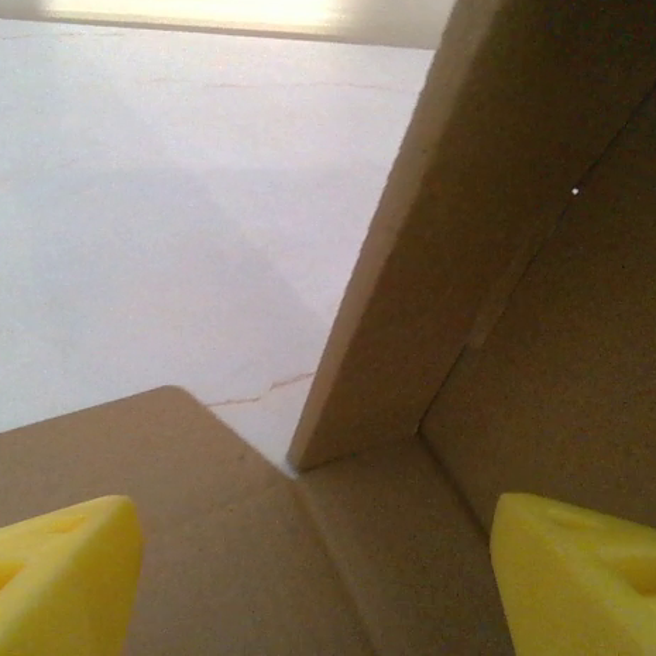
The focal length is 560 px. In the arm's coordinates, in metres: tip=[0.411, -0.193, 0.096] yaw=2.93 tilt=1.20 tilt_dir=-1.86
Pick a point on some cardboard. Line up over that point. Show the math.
Cardboard: at (590, 332)
Going straight down, the gripper lands at: (258, 638)
Gap right in the image ≈ 0.065 m
Gap up in the image ≈ 0.048 m
Image right, in the arm's axes = (cos(yaw), sin(yaw)) = (cos(2.93), sin(2.93)) = (-0.978, 0.210)
Image up, in the arm's axes = (-sin(yaw), cos(yaw)) = (-0.210, -0.978)
Move = gap right × image right + gap up × image up = 0.065 × (-0.978, 0.210) + 0.048 × (-0.210, -0.978) = (-0.074, -0.033) m
Target = tip + move = (0.411, -0.193) + (-0.074, -0.033) = (0.337, -0.226) m
Length of the move = √((-0.074)² + (-0.033)²) = 0.081 m
Lined up before the move (within 0.02 m)? 0.081 ≥ 0.02, so no
